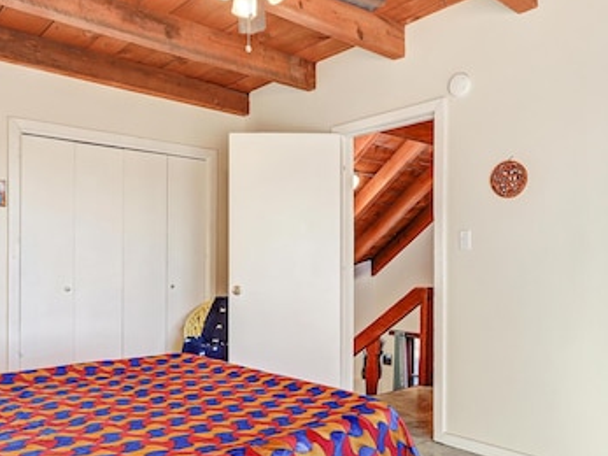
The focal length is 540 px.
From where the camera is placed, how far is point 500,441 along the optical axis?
2958 mm

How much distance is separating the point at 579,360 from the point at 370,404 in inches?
56.3

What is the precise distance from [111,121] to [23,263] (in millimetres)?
1207

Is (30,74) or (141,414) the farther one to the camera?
(30,74)

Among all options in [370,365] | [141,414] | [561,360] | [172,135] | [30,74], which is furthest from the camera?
[370,365]

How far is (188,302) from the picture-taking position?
4.39 m

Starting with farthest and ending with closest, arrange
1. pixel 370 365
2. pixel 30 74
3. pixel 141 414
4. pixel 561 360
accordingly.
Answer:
pixel 370 365 > pixel 30 74 > pixel 561 360 > pixel 141 414

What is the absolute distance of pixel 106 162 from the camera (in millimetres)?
3969

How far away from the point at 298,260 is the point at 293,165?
0.69m

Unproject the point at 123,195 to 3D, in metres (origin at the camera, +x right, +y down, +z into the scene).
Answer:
(-1.35, -0.23, 4.04)

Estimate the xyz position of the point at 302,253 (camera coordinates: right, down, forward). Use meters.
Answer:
(-0.02, 0.19, 3.93)

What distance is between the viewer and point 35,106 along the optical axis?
3.65 m

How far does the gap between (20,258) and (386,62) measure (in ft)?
8.98

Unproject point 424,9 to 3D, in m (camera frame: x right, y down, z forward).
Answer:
(0.71, -1.27, 3.36)

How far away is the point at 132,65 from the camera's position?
4.02 m

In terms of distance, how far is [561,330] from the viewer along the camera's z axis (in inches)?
109

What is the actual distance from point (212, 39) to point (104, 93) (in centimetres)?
102

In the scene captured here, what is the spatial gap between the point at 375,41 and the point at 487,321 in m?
1.78

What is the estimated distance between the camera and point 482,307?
10.1 ft

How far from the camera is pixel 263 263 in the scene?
3.98 metres

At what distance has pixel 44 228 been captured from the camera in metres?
3.63

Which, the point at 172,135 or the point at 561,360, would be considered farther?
the point at 172,135
